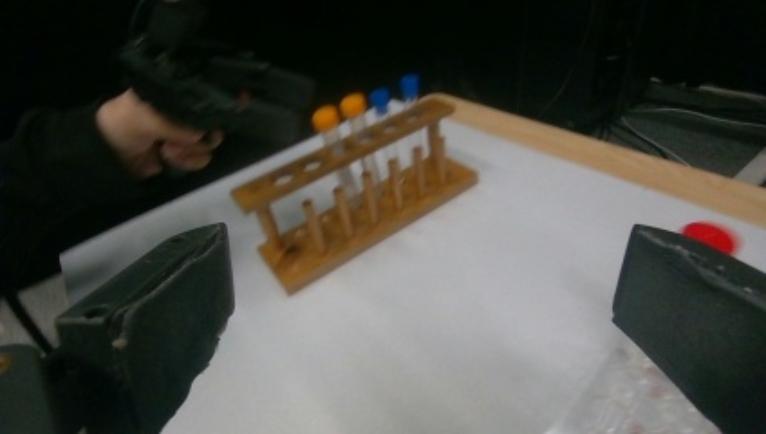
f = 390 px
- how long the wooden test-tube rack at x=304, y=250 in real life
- about 0.195m
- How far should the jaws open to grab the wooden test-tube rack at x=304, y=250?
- about 0.090m
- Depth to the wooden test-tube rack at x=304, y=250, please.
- about 0.372m
